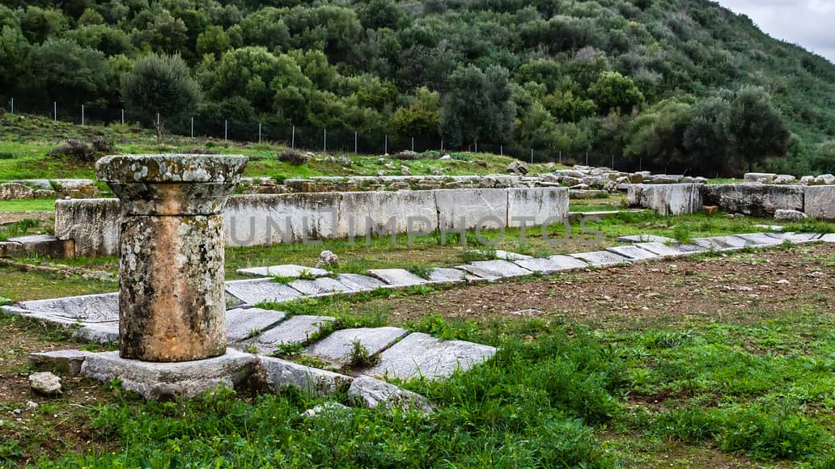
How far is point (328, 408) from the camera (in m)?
4.30
